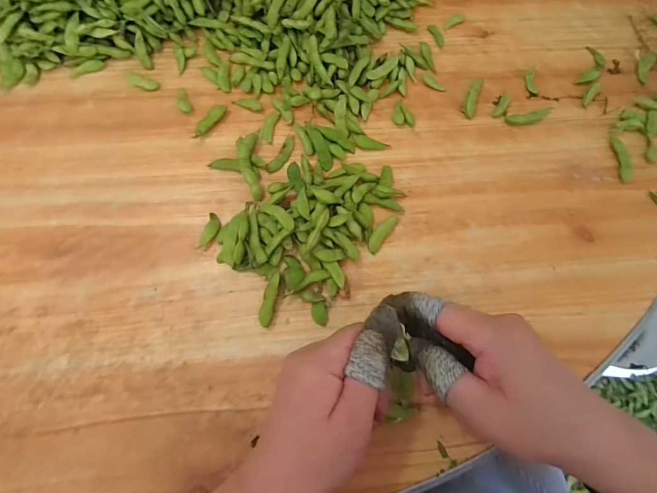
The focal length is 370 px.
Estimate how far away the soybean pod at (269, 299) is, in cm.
31.3
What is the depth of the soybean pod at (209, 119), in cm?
38.9
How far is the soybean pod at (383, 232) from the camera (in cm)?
34.3
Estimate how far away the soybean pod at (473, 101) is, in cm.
41.6
